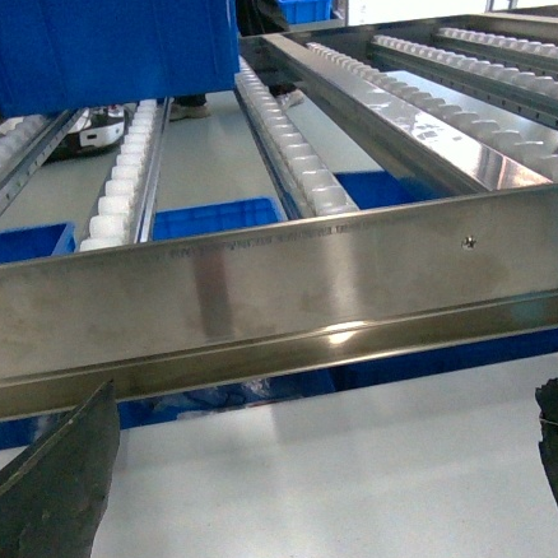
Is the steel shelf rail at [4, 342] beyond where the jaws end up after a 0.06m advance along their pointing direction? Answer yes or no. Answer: Yes
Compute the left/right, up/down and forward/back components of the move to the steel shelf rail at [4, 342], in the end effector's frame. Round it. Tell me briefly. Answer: Move the gripper 14cm to the left, 8cm down and 13cm forward.
